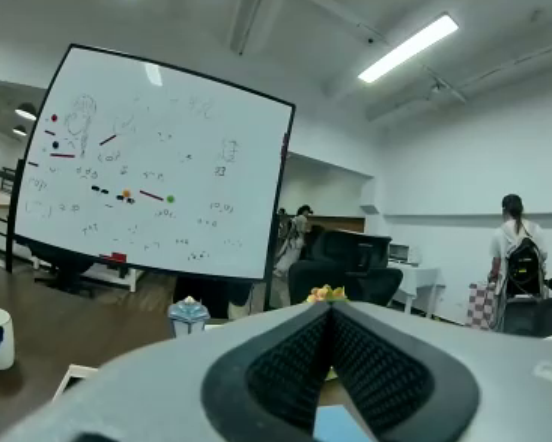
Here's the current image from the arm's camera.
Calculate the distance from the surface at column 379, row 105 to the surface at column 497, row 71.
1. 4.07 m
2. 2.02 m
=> 2. 2.02 m
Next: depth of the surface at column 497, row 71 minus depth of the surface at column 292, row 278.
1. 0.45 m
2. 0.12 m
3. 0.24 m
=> 1. 0.45 m
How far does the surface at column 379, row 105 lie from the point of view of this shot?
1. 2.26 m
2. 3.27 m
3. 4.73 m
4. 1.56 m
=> 2. 3.27 m
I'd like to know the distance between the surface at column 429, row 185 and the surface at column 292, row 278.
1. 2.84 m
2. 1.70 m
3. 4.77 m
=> 1. 2.84 m
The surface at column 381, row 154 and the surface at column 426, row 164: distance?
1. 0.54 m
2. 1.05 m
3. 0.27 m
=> 2. 1.05 m
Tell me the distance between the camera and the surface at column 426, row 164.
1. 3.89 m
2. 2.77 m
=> 2. 2.77 m
